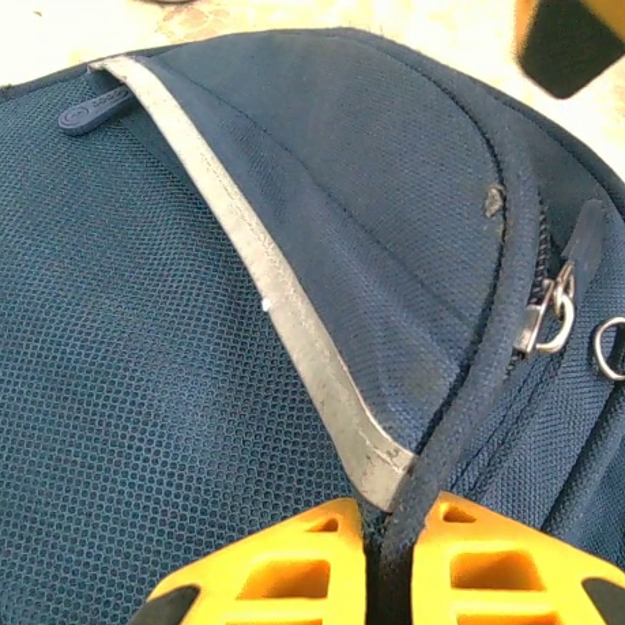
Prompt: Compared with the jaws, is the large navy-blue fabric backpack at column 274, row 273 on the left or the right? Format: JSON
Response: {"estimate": "left"}

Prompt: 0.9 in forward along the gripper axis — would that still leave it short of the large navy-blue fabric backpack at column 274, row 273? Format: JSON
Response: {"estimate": true}

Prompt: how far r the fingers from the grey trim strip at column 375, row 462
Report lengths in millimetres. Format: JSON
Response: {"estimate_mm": 26}

